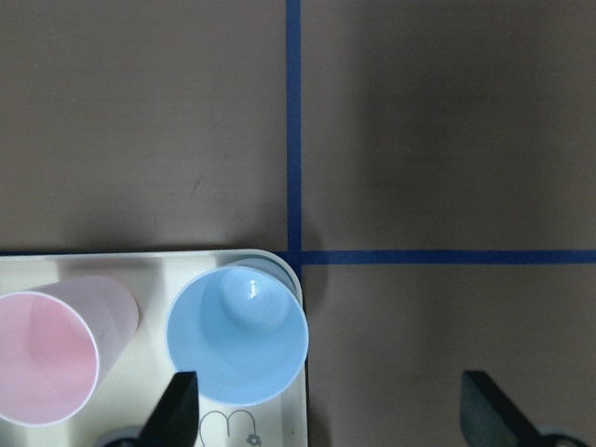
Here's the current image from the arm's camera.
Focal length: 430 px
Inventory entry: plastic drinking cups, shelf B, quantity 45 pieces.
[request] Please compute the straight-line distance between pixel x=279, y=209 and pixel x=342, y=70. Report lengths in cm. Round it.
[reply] 10 centimeters
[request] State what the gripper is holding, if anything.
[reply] Nothing; it's open and empty.
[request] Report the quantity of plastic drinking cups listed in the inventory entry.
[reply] The entry lists 45 pieces.
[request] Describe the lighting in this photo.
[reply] The lighting is fairly dim and soft, with blurry shadows on the surface.
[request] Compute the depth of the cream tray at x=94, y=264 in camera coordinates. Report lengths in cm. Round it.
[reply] 31 centimeters
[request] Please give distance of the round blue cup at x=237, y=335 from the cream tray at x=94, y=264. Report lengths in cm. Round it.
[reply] 12 centimeters
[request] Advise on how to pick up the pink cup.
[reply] Grip it gently by the rim or sides so that it isn't squashed or knocked over.
